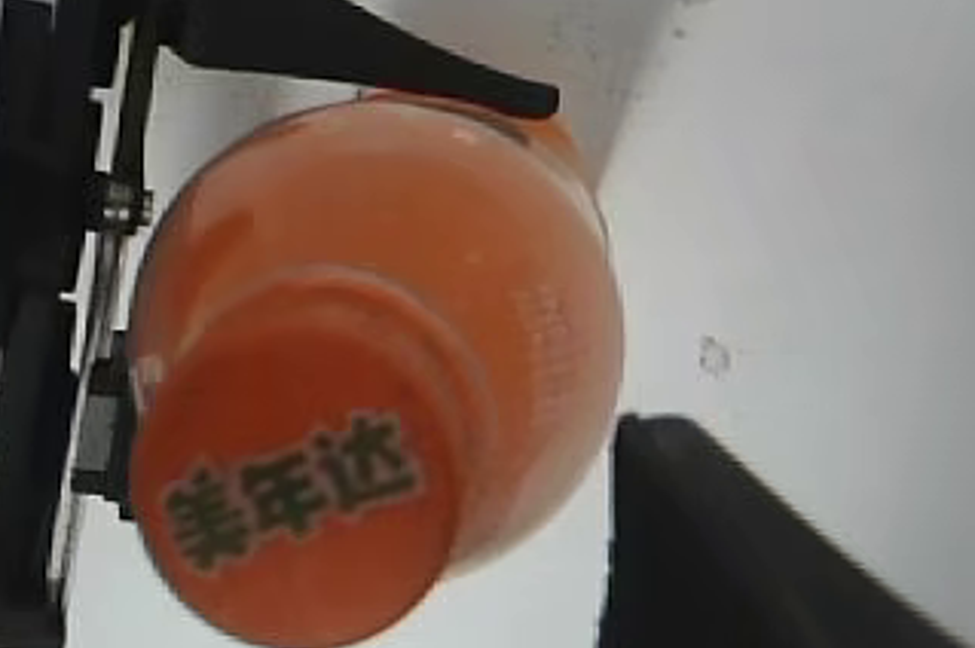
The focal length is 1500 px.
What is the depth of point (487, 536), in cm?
14.5
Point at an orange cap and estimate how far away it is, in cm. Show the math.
Pixel: (298, 453)
Opposite edges: (224, 312), (382, 629)
Span in the image = sqrt((382 - 224)**2 + (629 - 312)**2) = 354 px
Physical span ~ 3.1 cm
Depth = focal length * physical span / span in the image = 1500 * 3.1 / 354 = 13.1 cm
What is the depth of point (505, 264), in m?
0.163
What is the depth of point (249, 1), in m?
0.249
